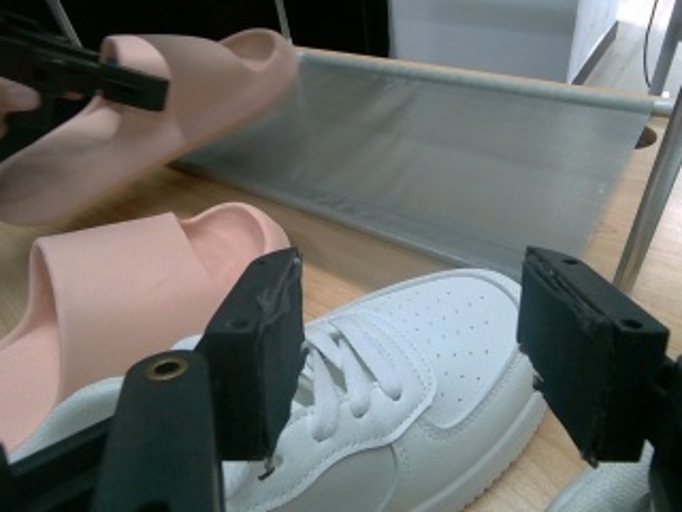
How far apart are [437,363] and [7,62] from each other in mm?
279

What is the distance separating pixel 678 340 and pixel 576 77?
1.780m

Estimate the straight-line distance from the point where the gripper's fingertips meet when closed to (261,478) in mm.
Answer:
74

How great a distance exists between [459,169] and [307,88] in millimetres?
246

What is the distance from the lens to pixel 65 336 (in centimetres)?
21.9

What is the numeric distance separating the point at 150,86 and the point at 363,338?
24.0cm

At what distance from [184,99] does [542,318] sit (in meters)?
0.321

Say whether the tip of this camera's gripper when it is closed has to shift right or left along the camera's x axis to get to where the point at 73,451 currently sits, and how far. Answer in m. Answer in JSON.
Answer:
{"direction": "left", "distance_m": 0.053}

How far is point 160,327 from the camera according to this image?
0.240 metres

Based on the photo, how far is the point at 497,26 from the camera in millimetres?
1630

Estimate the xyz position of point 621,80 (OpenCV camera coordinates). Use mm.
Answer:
(1110, -696, 1747)

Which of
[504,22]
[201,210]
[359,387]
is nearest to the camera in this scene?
[359,387]

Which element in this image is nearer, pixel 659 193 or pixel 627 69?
pixel 659 193

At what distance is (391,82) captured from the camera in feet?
1.706

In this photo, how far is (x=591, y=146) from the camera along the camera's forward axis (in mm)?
372

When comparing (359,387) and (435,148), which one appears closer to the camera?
(359,387)

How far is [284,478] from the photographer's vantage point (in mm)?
138

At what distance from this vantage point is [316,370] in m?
0.166

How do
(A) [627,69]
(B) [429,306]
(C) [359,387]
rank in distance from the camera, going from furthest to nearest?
(A) [627,69]
(B) [429,306]
(C) [359,387]

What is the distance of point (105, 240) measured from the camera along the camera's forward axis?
258 millimetres

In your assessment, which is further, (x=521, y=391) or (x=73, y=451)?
(x=521, y=391)

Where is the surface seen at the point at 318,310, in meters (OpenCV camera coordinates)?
(-0.013, 0.034, 0.293)

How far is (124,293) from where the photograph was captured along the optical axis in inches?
9.37

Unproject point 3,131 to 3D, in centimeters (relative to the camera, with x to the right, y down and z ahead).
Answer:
(-20.4, -7.6, 29.3)

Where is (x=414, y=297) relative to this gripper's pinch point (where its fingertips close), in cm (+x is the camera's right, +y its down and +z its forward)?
(1.7, 1.3, 9.8)

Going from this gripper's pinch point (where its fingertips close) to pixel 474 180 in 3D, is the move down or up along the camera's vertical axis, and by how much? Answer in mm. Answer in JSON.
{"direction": "up", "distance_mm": 67}

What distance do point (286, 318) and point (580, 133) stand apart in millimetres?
389
